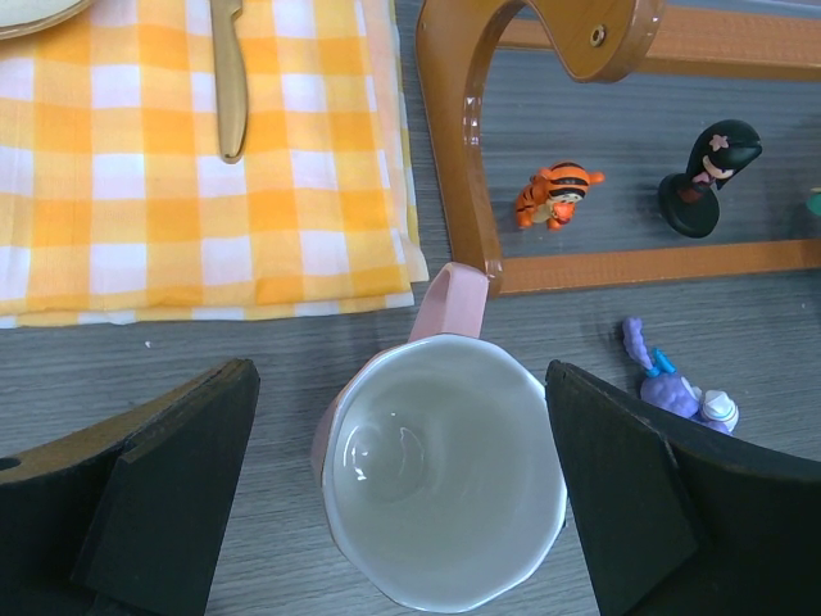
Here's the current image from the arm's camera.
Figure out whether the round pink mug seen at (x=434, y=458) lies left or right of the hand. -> right
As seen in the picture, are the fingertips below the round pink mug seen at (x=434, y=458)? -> No
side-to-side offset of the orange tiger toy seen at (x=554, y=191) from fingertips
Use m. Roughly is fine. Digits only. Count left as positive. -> -0.08
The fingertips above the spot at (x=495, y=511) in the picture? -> Yes
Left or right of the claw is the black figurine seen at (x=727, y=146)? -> right
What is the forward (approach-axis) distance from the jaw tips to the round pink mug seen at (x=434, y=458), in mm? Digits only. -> 21
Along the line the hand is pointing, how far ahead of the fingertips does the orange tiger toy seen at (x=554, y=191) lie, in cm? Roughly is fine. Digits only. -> 13
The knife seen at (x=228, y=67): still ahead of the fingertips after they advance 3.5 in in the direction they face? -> Yes
